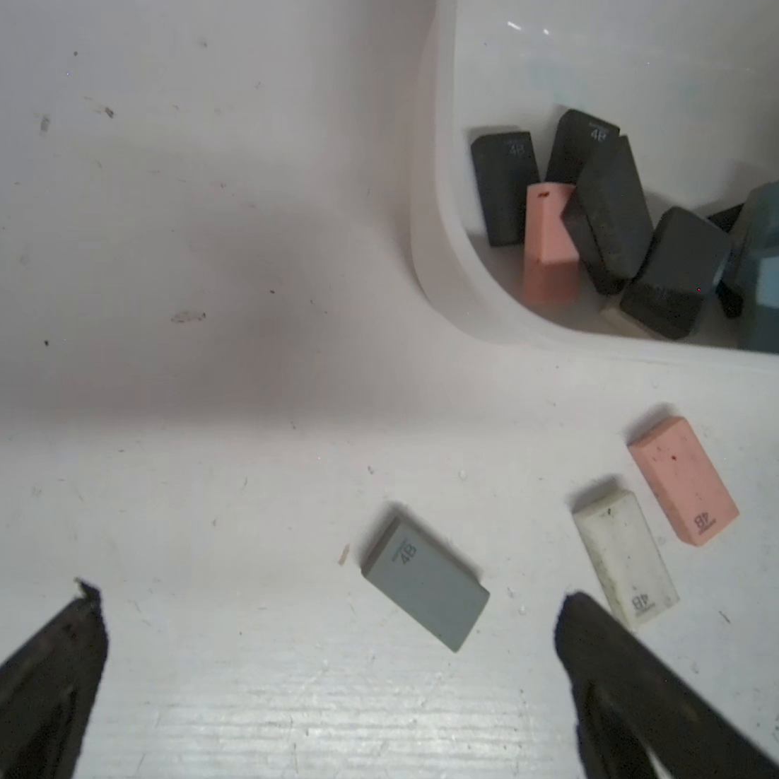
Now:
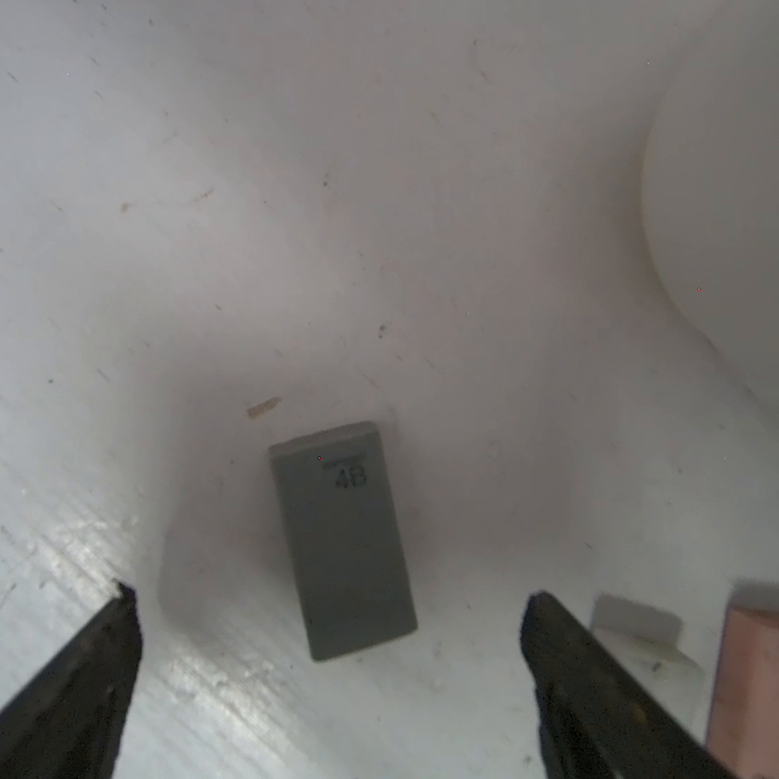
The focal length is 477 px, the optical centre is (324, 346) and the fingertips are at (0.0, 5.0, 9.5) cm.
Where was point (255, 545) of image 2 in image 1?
[389, 623]
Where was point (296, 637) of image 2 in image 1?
[438, 647]
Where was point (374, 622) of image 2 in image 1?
[467, 609]
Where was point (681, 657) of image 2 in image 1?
[621, 493]
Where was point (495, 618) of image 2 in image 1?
[525, 553]
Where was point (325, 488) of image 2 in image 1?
[400, 568]
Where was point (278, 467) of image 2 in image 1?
[372, 578]
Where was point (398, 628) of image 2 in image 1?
[481, 600]
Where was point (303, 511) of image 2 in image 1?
[398, 588]
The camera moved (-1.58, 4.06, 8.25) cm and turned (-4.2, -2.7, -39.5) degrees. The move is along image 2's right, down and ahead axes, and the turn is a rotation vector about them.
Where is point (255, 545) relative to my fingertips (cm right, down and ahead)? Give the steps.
Match in image 1: (389, 623)
Lens distortion: small, but non-square pixels can throw off triangulation
Depth by eye ≈ 11.0 cm
Right of the camera ≈ -1.6 cm
Down from the camera ≈ 4.3 cm
Offset = (right, down, depth) − fingertips = (-1.6, 4.3, 11.0) − (0.0, 5.0, 9.5) = (-1.6, -0.7, 1.5) cm
Between the fingers? no
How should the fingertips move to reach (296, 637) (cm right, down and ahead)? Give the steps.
Match in image 1: (438, 647)
Lens distortion: small, but non-square pixels can throw off triangulation
Depth by eye ≈ 11.2 cm
Right of the camera ≈ -0.6 cm
Down from the camera ≈ 6.4 cm
Offset = (right, down, depth) − fingertips = (-0.6, 6.4, 11.2) − (0.0, 5.0, 9.5) = (-0.6, 1.4, 1.7) cm
Between the fingers? no
